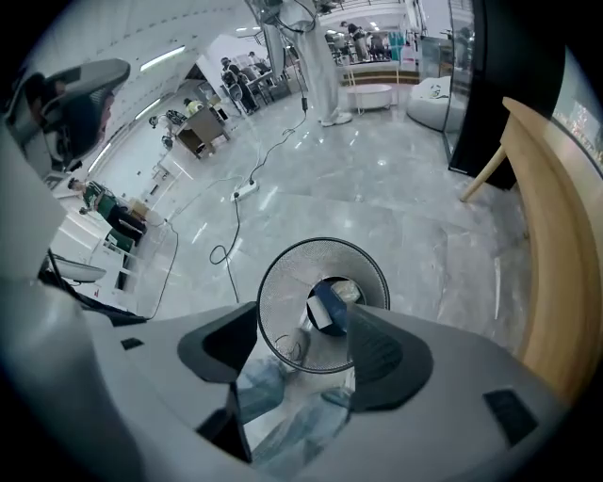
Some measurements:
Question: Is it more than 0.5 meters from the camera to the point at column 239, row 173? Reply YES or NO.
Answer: YES

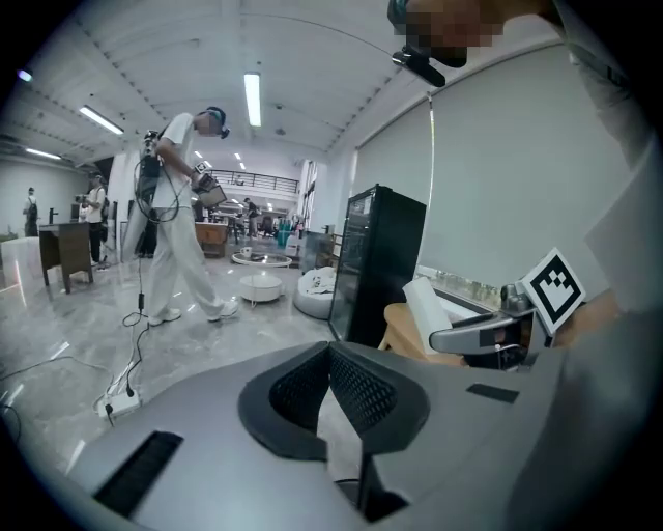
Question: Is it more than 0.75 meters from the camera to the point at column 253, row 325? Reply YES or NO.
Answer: YES

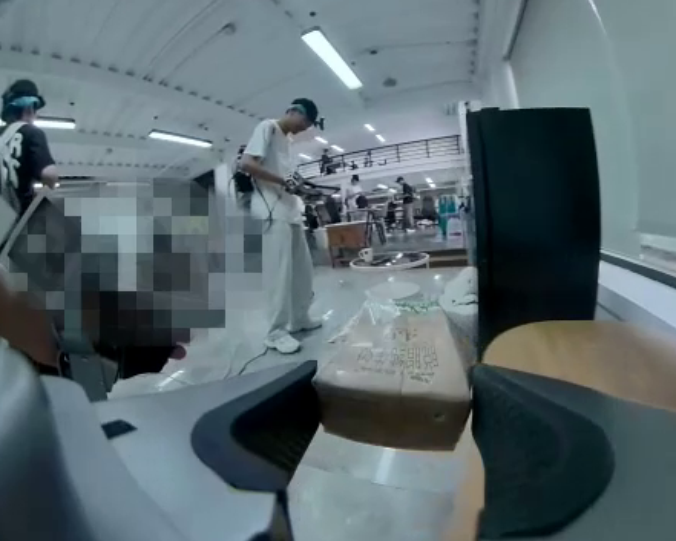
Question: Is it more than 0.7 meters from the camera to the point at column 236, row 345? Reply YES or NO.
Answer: YES

